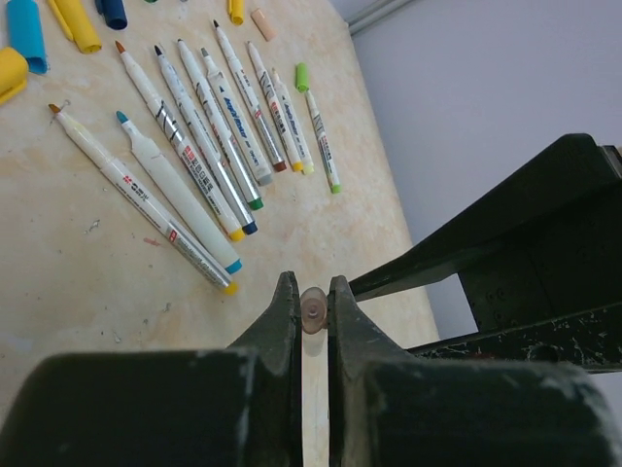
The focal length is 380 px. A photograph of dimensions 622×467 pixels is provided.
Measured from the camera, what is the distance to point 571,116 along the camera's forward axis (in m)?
0.618

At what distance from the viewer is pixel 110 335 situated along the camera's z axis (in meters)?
0.166

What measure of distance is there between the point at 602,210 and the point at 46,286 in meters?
0.211

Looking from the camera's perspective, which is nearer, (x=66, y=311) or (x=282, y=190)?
(x=66, y=311)

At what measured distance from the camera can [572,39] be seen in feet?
2.038

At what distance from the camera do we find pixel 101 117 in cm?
19.6

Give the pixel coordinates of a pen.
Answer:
(313, 312)

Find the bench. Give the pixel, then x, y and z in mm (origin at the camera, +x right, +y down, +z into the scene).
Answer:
(87, 282), at (-100, 21, 165)

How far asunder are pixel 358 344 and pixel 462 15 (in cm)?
81.3

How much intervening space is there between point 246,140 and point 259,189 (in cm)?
3.9

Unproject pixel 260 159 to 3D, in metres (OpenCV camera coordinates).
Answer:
(-0.043, -0.059, 0.298)

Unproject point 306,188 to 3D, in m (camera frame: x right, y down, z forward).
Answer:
(-0.009, -0.046, 0.381)

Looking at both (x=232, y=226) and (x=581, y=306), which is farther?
(x=232, y=226)

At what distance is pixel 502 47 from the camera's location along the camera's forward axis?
2.207 feet

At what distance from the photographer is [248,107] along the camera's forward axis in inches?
12.72

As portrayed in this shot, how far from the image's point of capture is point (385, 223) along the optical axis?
581 millimetres

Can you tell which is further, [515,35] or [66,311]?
[515,35]

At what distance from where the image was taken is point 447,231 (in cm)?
16.2

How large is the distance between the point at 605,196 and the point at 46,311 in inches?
8.36
